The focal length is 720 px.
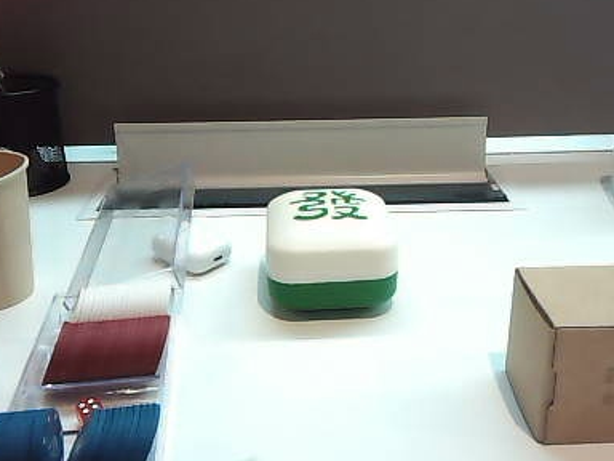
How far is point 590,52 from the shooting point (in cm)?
71.3

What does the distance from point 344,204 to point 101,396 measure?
0.20 metres

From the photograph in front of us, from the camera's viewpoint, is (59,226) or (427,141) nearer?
(59,226)

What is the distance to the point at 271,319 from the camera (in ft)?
1.55

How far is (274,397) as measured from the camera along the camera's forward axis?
15.67 inches

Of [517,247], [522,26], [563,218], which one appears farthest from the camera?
[522,26]

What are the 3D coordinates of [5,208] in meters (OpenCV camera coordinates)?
(-0.193, -0.014, 0.470)

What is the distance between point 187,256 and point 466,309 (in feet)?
0.66

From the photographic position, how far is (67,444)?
361 mm

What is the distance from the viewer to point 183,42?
697 millimetres

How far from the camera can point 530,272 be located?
38.6 centimetres

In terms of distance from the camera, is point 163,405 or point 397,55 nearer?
point 163,405

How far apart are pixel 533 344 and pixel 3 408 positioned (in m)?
0.28

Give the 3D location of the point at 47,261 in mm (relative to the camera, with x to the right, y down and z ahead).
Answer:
(-198, 24, 558)

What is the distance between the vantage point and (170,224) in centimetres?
60.3

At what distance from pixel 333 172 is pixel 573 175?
23.3cm

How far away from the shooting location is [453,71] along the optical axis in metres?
0.72

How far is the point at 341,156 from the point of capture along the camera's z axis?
712mm

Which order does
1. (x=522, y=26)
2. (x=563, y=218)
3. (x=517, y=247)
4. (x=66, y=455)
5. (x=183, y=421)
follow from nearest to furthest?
1. (x=66, y=455)
2. (x=183, y=421)
3. (x=517, y=247)
4. (x=563, y=218)
5. (x=522, y=26)

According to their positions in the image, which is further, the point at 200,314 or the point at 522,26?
the point at 522,26

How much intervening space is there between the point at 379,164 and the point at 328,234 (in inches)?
10.94

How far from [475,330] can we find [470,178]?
10.82 inches

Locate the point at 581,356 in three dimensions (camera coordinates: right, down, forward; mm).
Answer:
(129, 59, 339)
